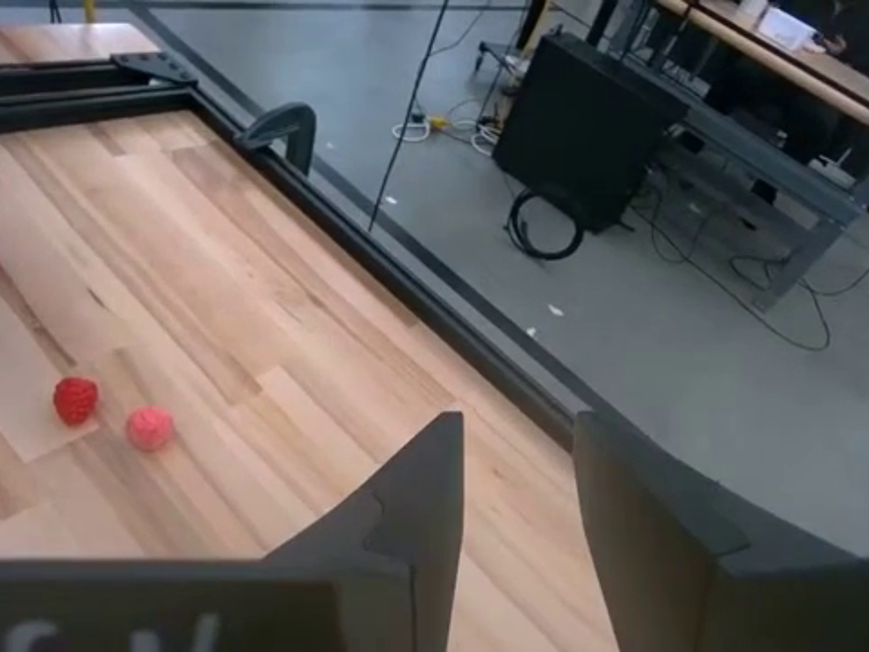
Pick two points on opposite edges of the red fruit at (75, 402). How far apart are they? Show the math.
Real size ≈ 2.8 cm
Opposite edges: (75, 377), (75, 424)
Size in the image = 424 - 377 = 47 px
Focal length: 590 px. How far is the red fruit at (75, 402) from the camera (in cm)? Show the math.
Depth = focal length · real size / size in the image = 590 · 2.8 / 47 = 35.1 cm
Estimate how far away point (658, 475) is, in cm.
7.7
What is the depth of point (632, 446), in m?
0.09
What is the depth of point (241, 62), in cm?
247.6
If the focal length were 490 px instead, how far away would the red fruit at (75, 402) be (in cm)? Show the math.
Depth = focal length · real size / size in the image = 490 · 2.8 / 47 = 29.2 cm
